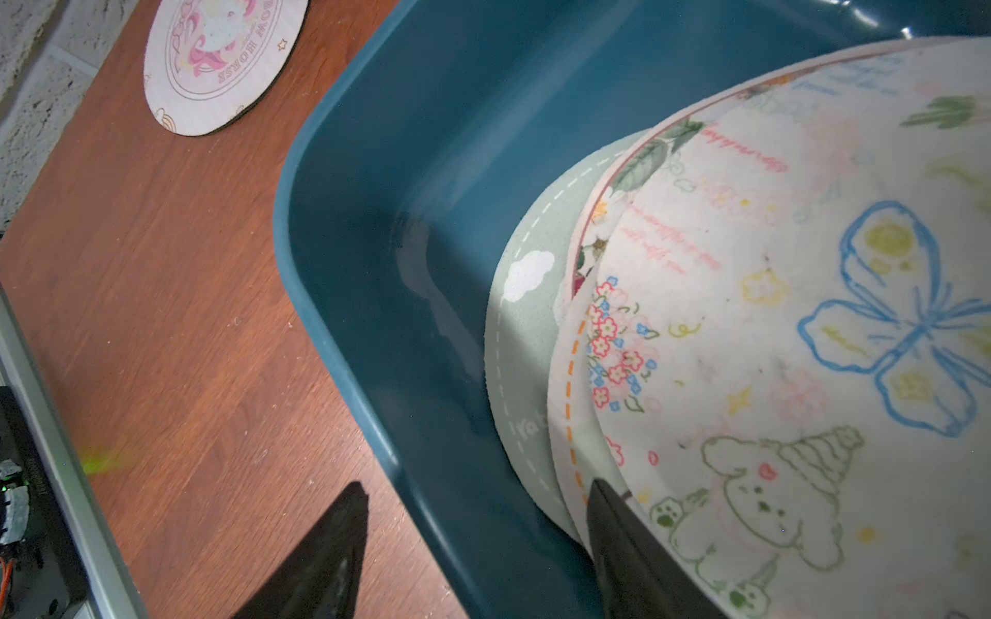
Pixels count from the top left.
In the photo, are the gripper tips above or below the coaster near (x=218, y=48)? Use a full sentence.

The gripper tips appear below the coaster near (x=218, y=48) in the photo.

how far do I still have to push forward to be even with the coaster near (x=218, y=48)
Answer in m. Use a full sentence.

Projected onto the approach axis, the distance from the fingertips to the coaster near (x=218, y=48) comes to 0.246 m.

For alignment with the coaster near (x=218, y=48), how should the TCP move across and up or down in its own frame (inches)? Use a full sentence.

Aligning the claw with the coaster near (x=218, y=48) in the gripper frame takes 7.8 in to the left and 5.2 in up.

